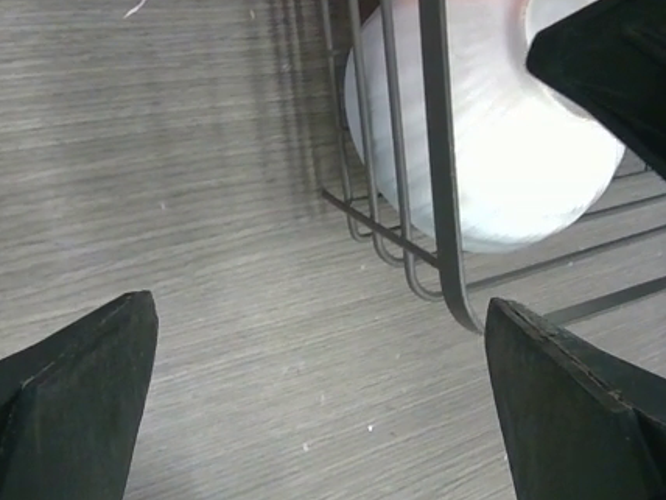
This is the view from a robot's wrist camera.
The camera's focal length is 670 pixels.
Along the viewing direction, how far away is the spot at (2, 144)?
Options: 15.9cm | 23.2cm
23.2cm
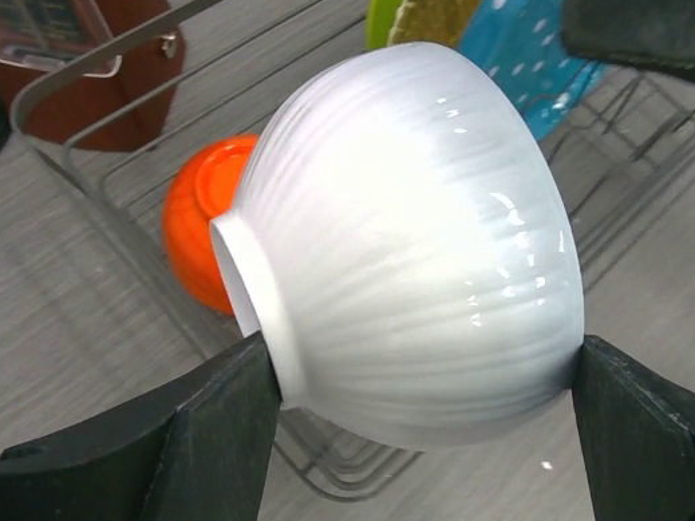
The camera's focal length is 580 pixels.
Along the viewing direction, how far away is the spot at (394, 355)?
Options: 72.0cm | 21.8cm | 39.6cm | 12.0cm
12.0cm
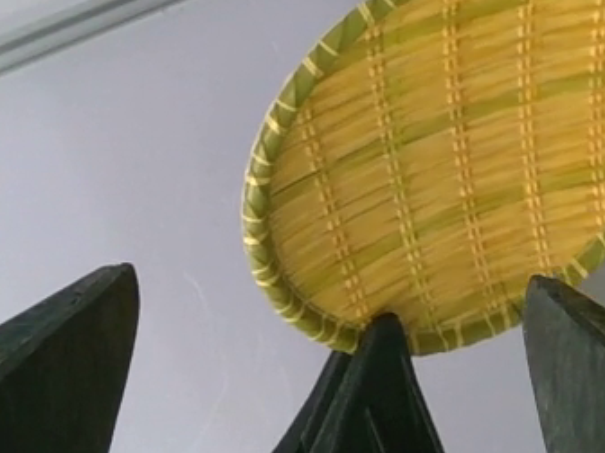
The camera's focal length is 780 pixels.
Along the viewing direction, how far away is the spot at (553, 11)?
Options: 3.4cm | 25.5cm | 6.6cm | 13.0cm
25.5cm
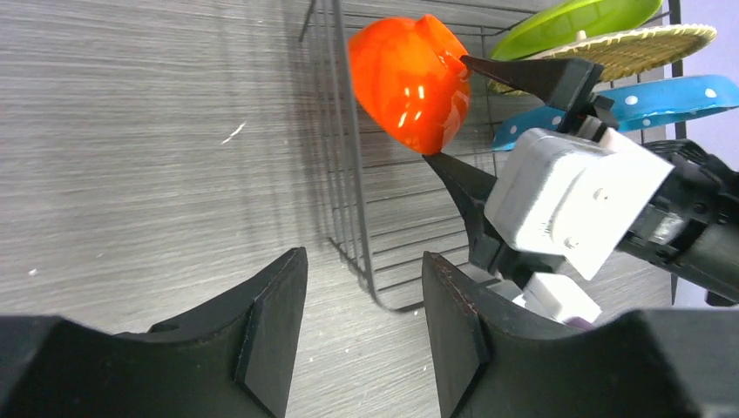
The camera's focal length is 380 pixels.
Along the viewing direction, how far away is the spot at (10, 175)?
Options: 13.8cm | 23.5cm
23.5cm
